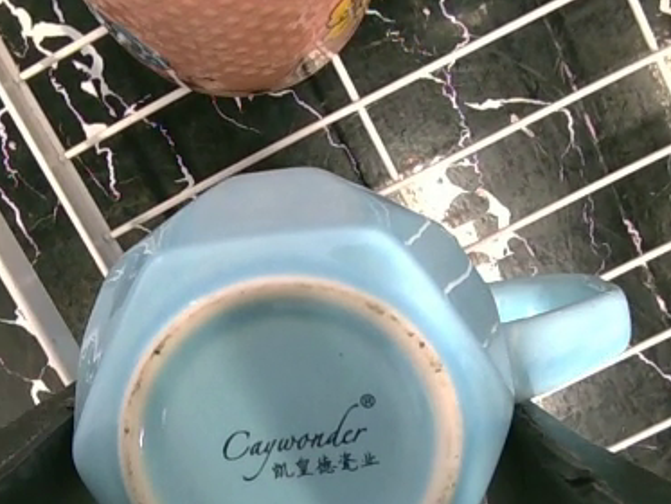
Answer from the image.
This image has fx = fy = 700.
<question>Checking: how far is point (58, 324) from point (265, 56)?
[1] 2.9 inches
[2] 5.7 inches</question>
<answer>[2] 5.7 inches</answer>
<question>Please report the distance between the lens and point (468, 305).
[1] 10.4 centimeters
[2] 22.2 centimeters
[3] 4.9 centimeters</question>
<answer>[1] 10.4 centimeters</answer>
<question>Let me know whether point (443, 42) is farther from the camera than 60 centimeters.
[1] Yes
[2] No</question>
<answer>[2] No</answer>
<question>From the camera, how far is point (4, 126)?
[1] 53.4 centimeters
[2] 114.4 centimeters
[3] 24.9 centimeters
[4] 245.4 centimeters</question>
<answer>[3] 24.9 centimeters</answer>
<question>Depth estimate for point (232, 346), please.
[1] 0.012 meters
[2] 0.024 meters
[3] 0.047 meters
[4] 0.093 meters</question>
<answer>[4] 0.093 meters</answer>
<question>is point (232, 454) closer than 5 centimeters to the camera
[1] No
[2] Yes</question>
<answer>[1] No</answer>
